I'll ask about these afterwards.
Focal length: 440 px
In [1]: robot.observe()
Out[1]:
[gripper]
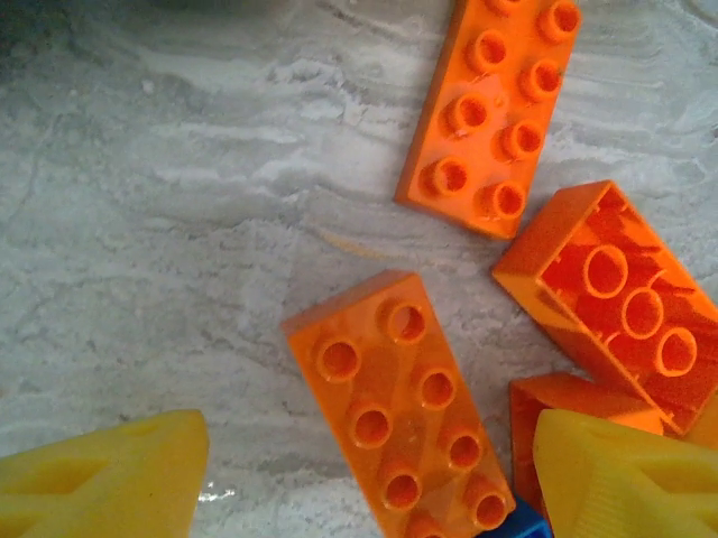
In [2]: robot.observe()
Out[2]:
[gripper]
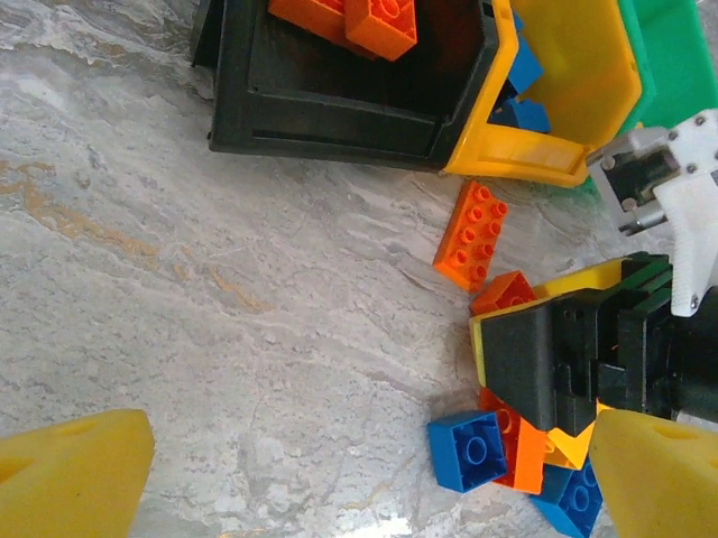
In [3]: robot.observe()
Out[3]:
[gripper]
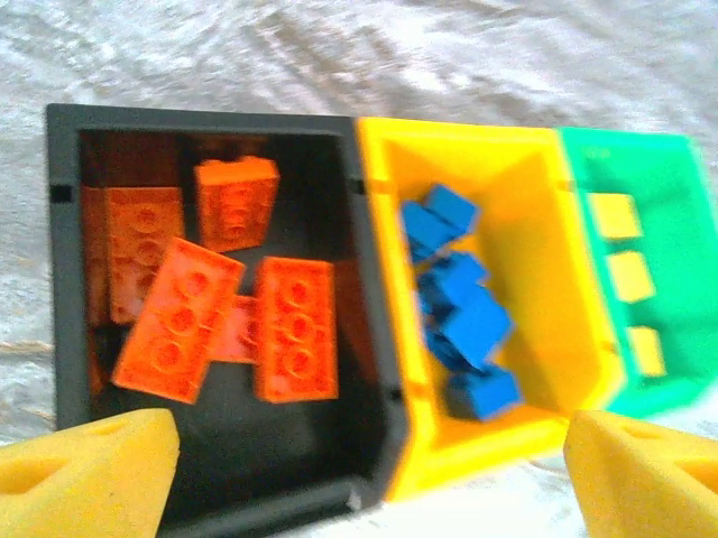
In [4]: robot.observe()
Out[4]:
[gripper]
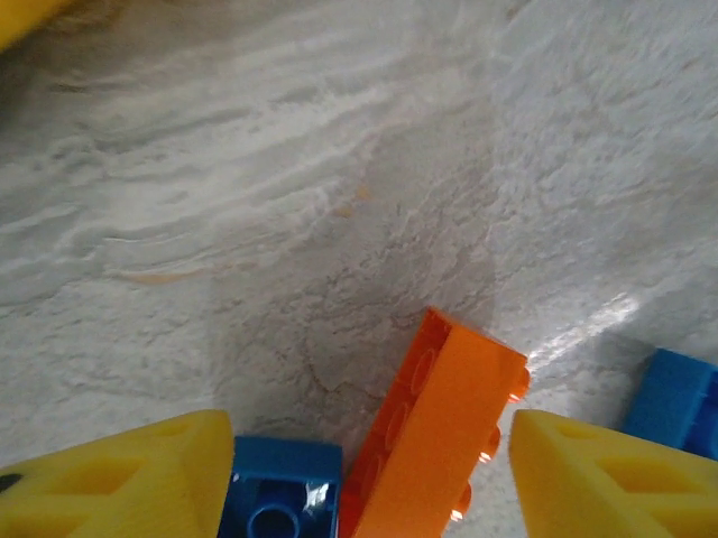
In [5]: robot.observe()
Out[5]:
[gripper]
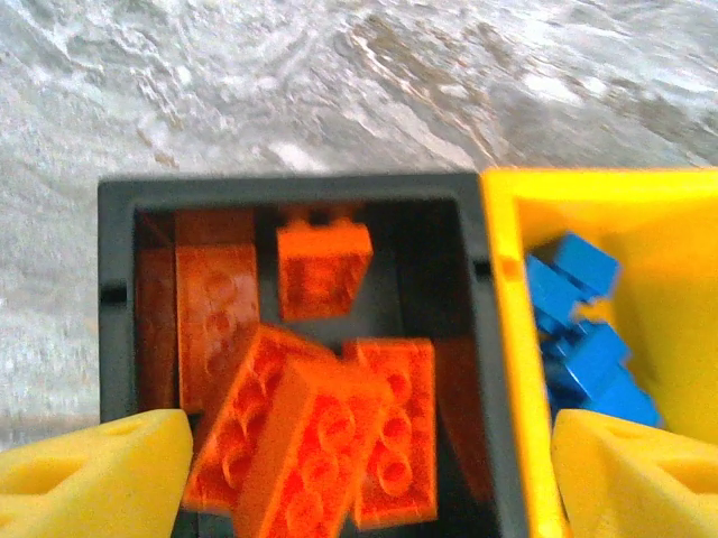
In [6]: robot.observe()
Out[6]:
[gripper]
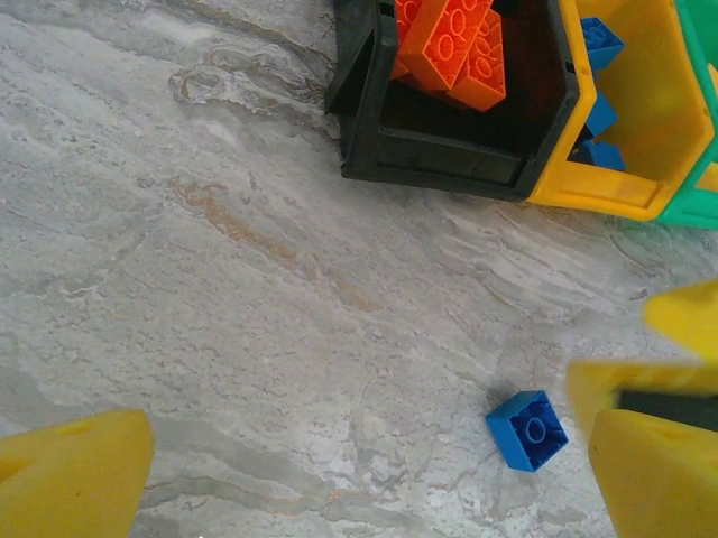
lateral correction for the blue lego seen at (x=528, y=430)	Right: 8.8 cm.
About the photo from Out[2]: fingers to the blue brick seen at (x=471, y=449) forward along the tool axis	9.3 cm.
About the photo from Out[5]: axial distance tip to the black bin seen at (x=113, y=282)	3.9 cm.
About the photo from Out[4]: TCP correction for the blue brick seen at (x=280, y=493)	Left: 2.3 cm and down: 2.8 cm.
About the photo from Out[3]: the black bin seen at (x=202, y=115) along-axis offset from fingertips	11.5 cm.
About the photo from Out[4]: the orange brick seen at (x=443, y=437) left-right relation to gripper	Right.
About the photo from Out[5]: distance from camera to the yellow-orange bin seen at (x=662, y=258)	20.8 cm.
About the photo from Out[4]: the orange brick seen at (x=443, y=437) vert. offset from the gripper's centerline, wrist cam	Down: 0.6 cm.
